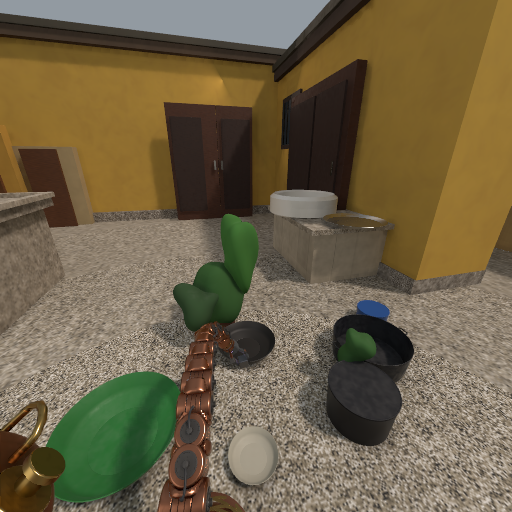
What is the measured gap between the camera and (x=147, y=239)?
169.01 inches

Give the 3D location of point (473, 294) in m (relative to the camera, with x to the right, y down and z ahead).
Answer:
(2.368, 0.419, 2.541)

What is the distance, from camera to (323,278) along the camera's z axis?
276.6 cm

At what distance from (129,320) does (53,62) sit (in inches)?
215.37

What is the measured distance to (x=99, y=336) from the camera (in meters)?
1.919

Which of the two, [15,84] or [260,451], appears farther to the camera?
[15,84]

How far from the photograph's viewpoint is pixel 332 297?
2478 millimetres

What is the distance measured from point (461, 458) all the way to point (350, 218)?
2.250 metres

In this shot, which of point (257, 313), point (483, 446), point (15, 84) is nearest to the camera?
point (483, 446)

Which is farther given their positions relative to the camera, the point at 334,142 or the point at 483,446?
the point at 334,142

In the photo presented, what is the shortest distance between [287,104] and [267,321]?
4736mm

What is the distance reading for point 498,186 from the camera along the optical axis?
2.275 meters

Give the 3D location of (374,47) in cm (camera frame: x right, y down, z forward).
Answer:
(136.5, -240.1, 268.7)

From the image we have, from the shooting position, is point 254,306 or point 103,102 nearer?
point 254,306

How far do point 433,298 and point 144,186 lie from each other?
5839mm

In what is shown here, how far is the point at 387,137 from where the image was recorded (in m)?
2.632

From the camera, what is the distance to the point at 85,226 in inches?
202.04

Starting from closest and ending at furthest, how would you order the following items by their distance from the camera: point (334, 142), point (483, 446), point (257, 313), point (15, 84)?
1. point (483, 446)
2. point (257, 313)
3. point (334, 142)
4. point (15, 84)

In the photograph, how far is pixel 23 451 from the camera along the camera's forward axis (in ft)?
0.885

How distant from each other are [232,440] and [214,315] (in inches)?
33.03

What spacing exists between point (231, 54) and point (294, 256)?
15.567ft

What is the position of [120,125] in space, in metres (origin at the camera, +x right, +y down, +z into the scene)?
(-2.893, -2.786, 4.982)

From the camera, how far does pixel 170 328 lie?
2.013 m
